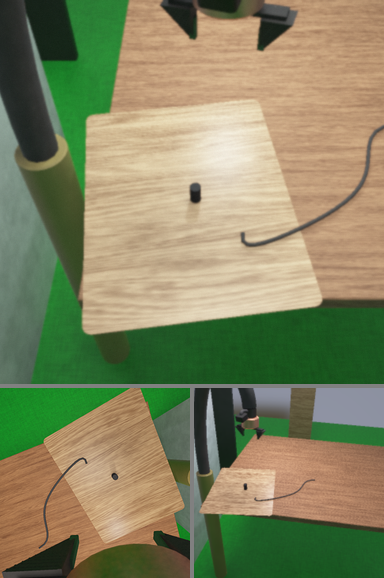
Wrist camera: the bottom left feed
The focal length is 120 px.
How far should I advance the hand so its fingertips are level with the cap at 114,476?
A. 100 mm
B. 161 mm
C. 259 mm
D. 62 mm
C
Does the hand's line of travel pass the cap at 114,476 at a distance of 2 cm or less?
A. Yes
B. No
B
